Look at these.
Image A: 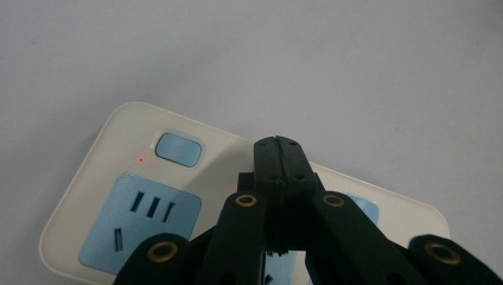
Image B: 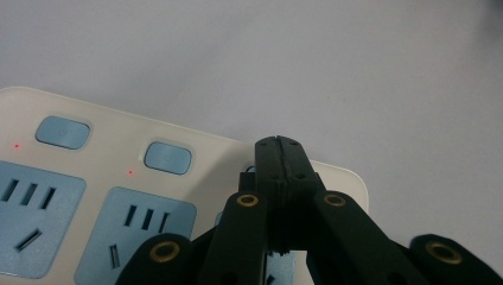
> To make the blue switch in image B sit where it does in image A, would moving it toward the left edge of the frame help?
no
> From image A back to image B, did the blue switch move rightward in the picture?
no
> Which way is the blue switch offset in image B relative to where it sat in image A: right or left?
left
